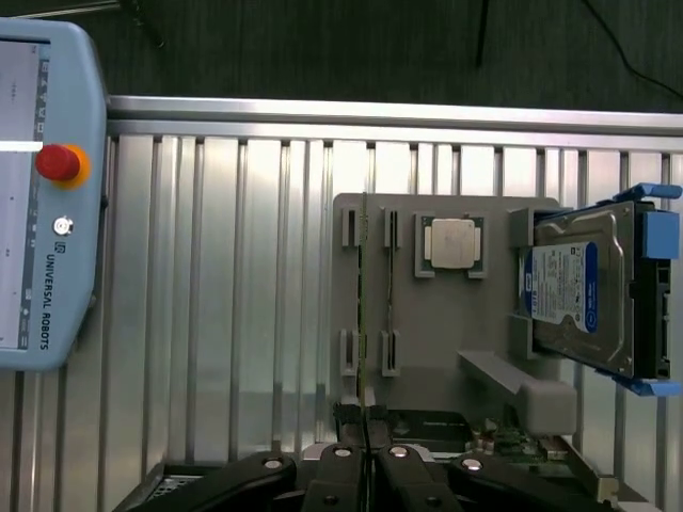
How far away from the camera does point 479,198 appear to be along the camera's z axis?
0.385 m

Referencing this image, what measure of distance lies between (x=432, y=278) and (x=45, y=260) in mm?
331

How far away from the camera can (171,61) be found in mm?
1243

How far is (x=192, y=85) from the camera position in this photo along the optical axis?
124.0cm

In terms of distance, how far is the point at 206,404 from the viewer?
0.382 metres

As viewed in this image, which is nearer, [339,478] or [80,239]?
[339,478]

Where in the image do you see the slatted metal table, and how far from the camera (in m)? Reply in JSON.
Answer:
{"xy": [215, 300], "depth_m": 0.384}

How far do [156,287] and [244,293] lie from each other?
3.23 inches

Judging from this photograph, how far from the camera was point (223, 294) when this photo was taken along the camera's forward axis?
0.385 meters

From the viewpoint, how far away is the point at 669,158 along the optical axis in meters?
0.396

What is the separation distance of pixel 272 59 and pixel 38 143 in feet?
3.385

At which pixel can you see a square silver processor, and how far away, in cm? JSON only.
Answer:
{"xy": [450, 243], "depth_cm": 36.8}

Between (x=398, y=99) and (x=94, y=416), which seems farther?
(x=398, y=99)

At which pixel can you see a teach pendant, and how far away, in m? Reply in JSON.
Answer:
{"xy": [43, 192], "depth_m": 0.346}

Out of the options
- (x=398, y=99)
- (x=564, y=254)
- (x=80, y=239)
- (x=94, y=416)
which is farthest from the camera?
(x=398, y=99)

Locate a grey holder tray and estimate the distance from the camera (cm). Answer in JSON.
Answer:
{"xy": [427, 353], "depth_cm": 37.9}

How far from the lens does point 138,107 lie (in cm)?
38.6

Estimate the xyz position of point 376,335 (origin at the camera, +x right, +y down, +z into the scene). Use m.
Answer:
(0.032, 0.067, 0.378)

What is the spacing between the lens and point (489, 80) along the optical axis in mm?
1268

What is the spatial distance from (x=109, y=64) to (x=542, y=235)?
1.363 m

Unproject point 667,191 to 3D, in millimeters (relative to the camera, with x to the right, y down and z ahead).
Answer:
(177, -38, 224)

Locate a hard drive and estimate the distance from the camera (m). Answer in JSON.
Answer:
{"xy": [582, 286], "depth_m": 0.280}
